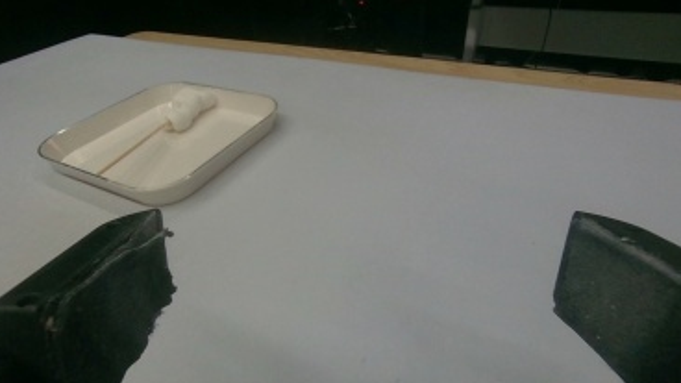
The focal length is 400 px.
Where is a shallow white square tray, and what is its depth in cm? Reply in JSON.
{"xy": [158, 174], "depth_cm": 29.7}
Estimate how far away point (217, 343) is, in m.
0.183
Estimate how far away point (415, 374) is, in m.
0.164
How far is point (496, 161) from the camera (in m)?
0.280
